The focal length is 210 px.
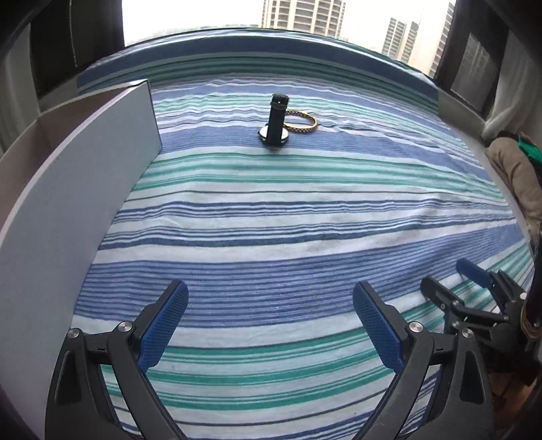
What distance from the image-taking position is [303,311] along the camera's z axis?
0.138m

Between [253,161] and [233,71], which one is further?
[233,71]

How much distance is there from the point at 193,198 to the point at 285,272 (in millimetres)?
108

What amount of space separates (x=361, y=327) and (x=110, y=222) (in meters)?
0.237

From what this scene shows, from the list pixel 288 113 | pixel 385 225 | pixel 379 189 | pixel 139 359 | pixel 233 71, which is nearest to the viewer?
pixel 139 359

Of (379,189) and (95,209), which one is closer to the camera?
(95,209)

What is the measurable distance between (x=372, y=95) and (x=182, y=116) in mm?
498

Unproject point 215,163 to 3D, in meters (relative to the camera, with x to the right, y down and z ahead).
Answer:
(-0.060, -0.061, 0.218)

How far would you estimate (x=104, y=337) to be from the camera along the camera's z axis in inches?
2.02

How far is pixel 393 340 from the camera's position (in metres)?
0.061

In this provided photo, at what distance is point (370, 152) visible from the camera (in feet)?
0.890

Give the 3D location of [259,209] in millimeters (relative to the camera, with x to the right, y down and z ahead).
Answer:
(-10, -9, 187)

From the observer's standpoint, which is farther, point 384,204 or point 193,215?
point 384,204

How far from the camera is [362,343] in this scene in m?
0.125

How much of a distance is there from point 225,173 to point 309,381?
0.200 metres

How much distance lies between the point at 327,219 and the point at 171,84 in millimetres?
486

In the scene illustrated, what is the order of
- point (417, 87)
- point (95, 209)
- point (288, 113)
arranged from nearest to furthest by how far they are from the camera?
1. point (95, 209)
2. point (288, 113)
3. point (417, 87)

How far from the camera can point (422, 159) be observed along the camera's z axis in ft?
0.962

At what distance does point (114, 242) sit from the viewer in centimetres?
15.0

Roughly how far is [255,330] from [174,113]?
0.338 meters

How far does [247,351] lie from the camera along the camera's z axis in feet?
0.386

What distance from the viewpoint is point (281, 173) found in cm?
21.9

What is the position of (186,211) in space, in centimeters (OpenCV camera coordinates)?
(-7.6, -0.8, 17.8)
